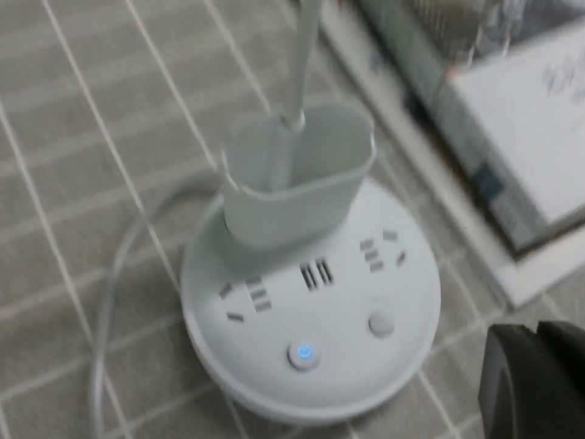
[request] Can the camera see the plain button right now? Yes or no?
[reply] Yes.
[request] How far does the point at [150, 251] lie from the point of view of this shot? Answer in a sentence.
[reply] The camera is 32.2 cm from the point at [150, 251].
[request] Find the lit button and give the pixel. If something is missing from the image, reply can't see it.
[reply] [304, 353]
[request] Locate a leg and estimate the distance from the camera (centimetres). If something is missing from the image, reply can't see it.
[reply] can't see it
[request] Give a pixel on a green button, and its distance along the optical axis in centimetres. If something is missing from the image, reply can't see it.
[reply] can't see it
